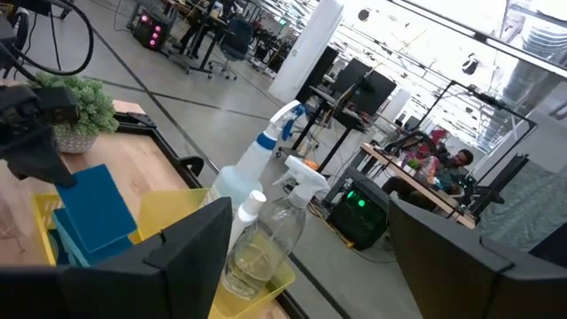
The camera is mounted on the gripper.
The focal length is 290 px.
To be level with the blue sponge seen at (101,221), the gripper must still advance 9 inches.
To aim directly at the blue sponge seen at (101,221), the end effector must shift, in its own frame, down.
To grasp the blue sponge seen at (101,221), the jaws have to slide left.
